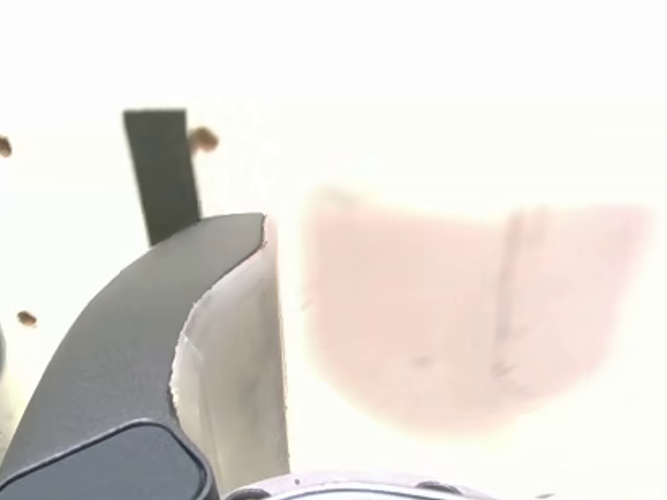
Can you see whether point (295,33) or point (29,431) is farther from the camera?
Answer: point (295,33)
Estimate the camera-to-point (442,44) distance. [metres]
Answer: approximately 0.164 m
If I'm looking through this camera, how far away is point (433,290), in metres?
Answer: approximately 0.201 m
